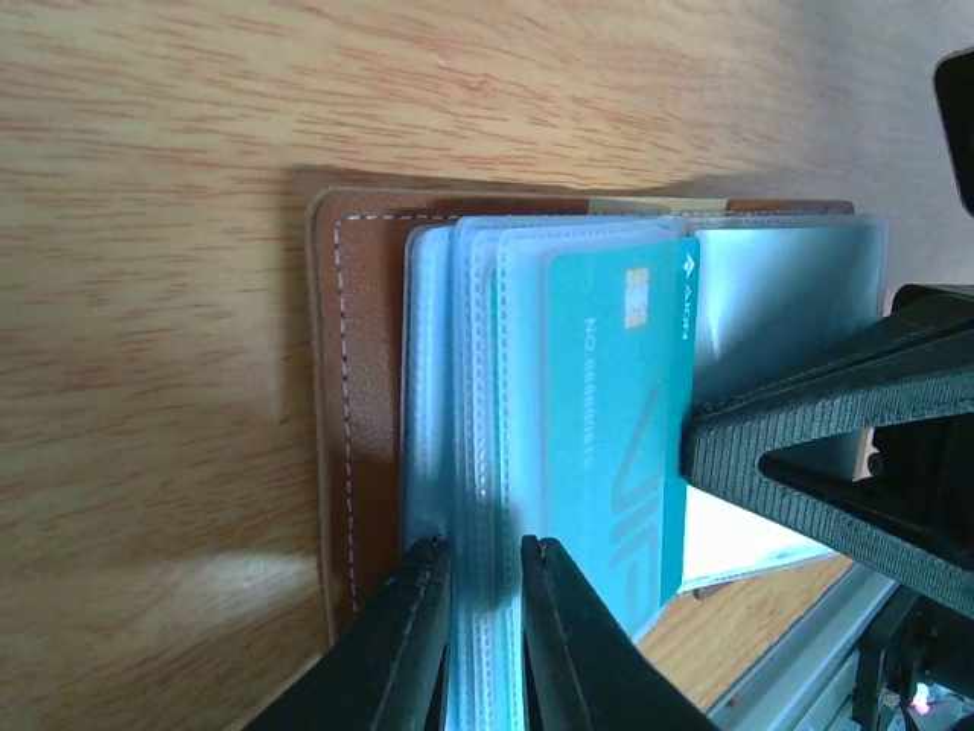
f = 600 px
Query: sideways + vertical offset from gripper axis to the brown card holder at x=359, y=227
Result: left: 1.7cm, up: 5.3cm
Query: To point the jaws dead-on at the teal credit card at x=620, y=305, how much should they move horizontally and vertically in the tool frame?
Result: right: 2.3cm, up: 3.5cm
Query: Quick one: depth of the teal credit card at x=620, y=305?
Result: 10.6cm
